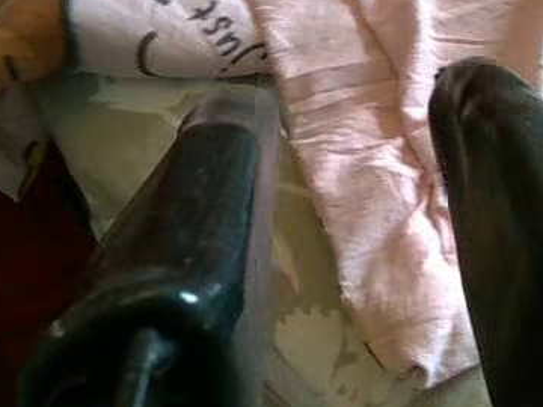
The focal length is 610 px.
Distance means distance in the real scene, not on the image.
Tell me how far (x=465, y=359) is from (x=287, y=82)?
15.5 centimetres

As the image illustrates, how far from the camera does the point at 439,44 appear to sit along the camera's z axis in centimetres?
28.3

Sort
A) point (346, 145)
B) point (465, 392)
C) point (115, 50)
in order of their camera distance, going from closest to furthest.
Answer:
point (465, 392) < point (346, 145) < point (115, 50)

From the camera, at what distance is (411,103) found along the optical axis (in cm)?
27.5

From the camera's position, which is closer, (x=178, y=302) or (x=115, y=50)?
(x=178, y=302)

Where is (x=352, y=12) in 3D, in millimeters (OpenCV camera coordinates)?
(40, -98, 303)

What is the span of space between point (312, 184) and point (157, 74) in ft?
0.361

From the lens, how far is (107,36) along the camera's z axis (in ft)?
1.037

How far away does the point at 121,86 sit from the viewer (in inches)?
13.64

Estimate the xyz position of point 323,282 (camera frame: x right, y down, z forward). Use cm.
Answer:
(2.3, 3.6, 27.8)

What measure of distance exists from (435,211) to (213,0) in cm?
16.1

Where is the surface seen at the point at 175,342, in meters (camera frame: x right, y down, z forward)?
(-0.012, 0.017, 0.077)

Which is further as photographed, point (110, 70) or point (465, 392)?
point (110, 70)

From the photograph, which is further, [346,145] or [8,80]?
[8,80]

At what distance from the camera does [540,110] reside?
75mm

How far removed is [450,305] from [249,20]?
0.577 ft

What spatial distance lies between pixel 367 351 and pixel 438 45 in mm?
148

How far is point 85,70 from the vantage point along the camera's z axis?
0.340 metres

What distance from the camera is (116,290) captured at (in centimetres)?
7.6

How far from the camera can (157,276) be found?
7.7 centimetres

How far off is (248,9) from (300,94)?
0.057 meters

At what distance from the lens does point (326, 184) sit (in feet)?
0.904

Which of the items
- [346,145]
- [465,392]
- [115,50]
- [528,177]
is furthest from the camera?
[115,50]
